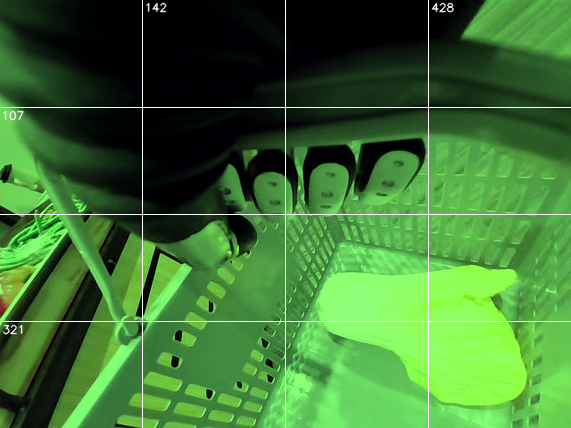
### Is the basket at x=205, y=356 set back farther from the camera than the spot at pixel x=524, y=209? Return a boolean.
false

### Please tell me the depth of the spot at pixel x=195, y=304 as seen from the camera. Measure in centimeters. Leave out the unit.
17.1

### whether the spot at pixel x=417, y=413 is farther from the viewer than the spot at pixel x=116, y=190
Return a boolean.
true

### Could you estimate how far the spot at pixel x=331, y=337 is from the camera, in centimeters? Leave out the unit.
29.8

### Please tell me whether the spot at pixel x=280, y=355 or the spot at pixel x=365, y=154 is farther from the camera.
spot at pixel x=280, y=355

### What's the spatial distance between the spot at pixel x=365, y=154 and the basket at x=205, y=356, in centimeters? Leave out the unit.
17.0

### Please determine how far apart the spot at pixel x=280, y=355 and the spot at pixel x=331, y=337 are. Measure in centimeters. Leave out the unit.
6.0

